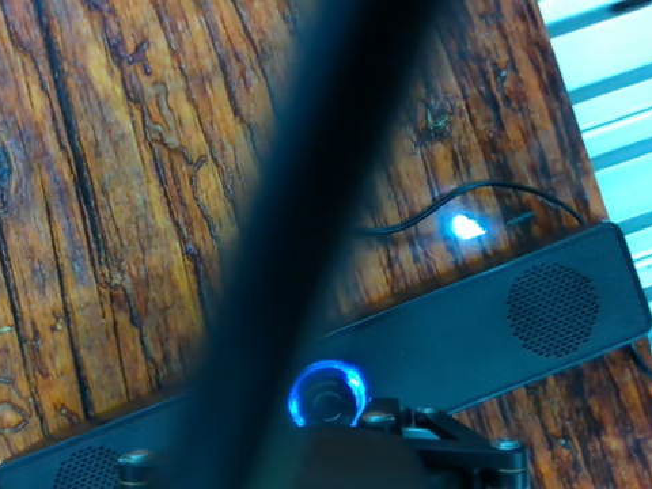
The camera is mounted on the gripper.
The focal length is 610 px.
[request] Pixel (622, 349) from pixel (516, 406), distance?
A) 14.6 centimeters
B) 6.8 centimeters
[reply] B
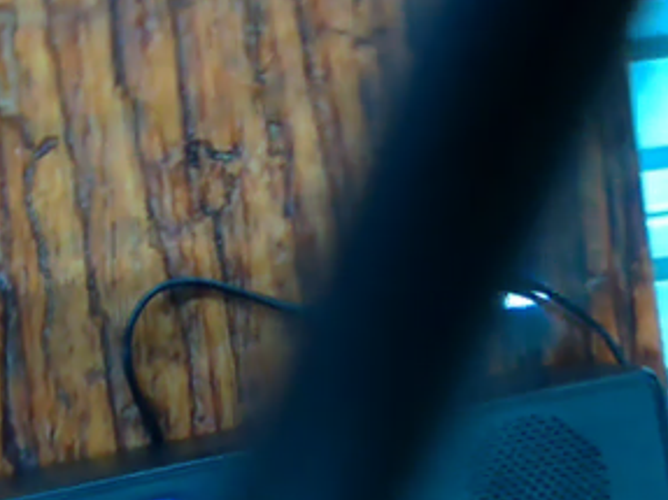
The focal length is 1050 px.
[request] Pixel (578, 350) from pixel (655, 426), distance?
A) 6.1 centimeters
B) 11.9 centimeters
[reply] A
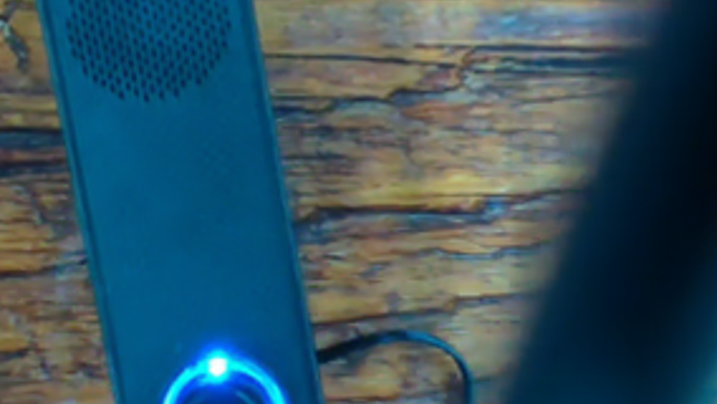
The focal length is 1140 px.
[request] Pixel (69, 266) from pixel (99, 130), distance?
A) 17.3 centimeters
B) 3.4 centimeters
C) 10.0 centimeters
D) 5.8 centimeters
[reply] D
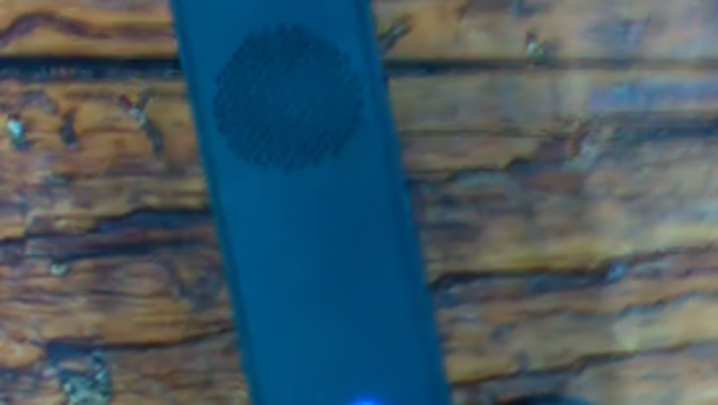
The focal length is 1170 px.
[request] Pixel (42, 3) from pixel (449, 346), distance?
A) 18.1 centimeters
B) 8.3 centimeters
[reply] A
